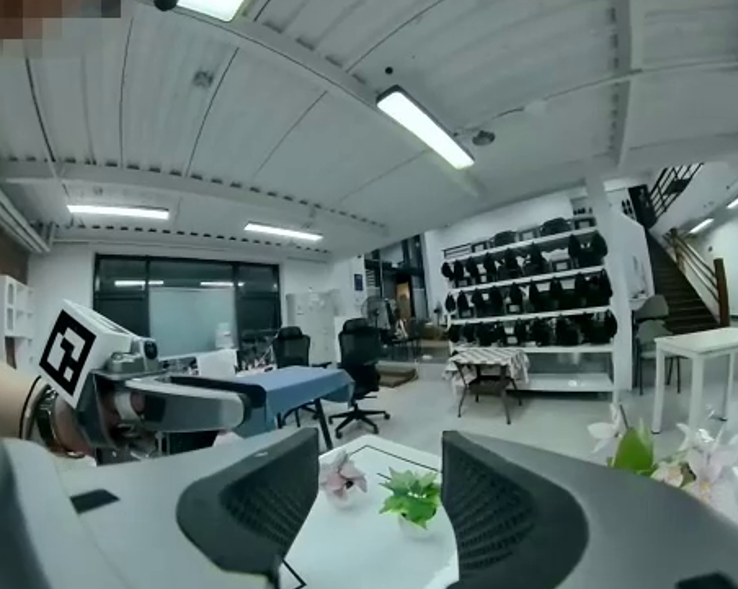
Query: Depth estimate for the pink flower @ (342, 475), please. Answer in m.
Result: It's about 0.35 m away.
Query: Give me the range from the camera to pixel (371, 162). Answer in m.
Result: It's about 2.64 m away.
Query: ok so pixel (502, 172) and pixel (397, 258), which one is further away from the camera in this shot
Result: Probably pixel (397, 258).
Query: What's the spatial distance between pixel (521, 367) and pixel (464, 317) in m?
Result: They're about 1.04 m apart.
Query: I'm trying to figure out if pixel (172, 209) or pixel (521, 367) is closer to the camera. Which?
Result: It's pixel (521, 367).
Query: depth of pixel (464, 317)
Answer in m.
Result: Depth: 3.15 m.
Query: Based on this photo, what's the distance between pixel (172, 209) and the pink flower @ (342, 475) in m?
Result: That's roughly 4.10 m.
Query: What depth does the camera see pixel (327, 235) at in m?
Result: About 4.69 m from the camera.
